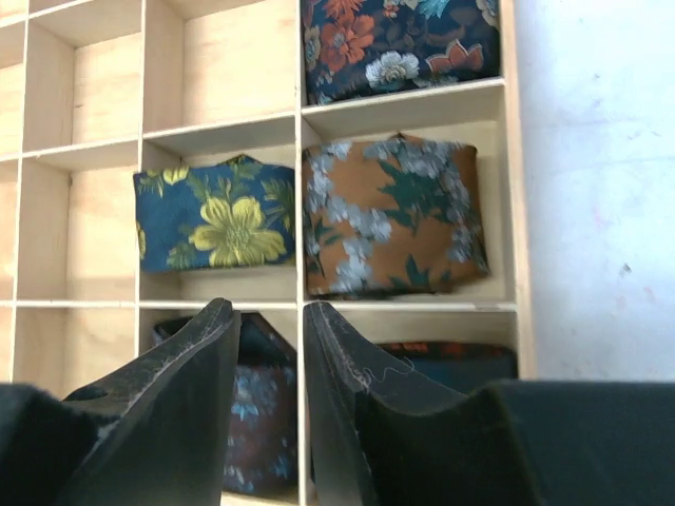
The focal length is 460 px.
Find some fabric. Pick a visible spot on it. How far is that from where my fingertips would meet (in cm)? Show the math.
Where the fingertips would meet: pixel (269, 308), depth: about 14.9 cm
Fabric: pixel (214, 211), depth: about 25.6 cm
Forward = object depth - fingertip depth = 25.6 - 14.9 = 10.7 cm
Right of the fingertips: about -3.2 cm
Down from the fingertips: about -4.1 cm
Total distance = sqrt(forward^2 + right^2 + down^2) = sqrt(10.7^2 + (-3.2)^2 + (-4.1)^2) = 11.9 cm
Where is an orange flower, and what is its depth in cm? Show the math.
Pixel: (348, 37)
Edges: (322, 43), (371, 43)
Span in pixels = 371 - 322 = 49 px
True span: about 2.7 cm
Depth = focal length * true span / span in pixels = 460 * 2.7 / 49 = 25.3 cm
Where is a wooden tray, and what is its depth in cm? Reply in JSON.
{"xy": [93, 90], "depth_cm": 37.9}
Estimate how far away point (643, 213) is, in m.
0.238
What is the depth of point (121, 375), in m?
0.083
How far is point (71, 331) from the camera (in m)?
0.366
